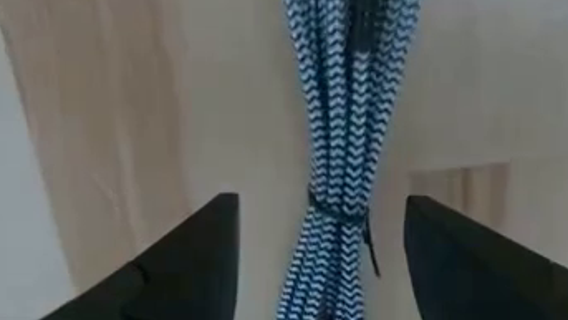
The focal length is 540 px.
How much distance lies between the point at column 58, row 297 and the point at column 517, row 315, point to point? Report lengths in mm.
Around 128 mm
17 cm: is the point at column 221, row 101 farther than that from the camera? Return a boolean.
False
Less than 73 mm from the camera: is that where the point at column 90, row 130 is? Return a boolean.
False
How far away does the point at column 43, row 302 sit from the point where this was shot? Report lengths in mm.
Around 156 mm
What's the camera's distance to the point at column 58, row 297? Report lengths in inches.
Around 6.1 in
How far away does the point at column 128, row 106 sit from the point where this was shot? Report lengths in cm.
Around 13.1 cm
